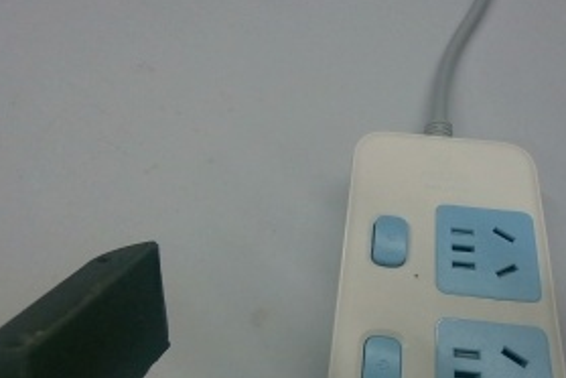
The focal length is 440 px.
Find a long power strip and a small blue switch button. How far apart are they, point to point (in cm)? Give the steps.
Long power strip: at (445, 324), depth: about 13.6 cm
Small blue switch button: at (386, 236), depth: about 15.0 cm
Offset in the image plane: about 3.2 cm
Depth offset = 15.0 - 13.6 = 1.4 cm
Distance = sqrt(offset in the image plane^2 + depth offset^2) = sqrt(3.2^2 + 1.4^2) = 3.5 cm
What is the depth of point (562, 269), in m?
0.179
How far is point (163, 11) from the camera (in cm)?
26.5
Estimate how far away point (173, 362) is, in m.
0.159
